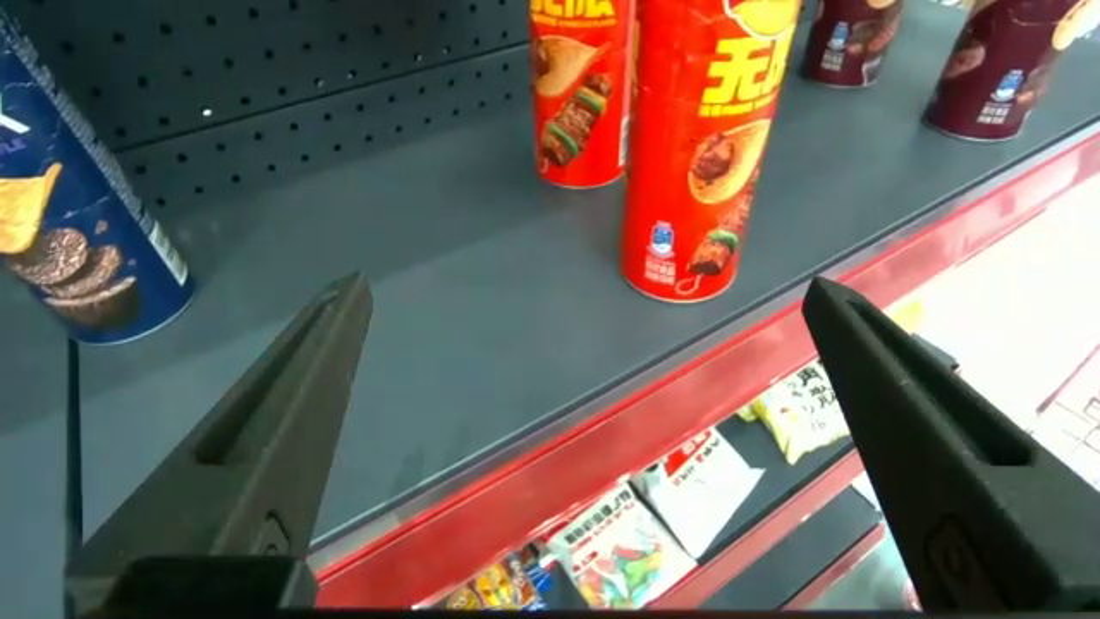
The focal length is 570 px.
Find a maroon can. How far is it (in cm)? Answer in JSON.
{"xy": [853, 28], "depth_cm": 47.0}
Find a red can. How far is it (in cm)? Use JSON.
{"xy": [715, 43], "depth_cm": 21.8}
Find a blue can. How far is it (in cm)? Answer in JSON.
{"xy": [86, 246], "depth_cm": 27.6}
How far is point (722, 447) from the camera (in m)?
0.686
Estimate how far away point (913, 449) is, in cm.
9.1
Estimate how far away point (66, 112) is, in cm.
25.3
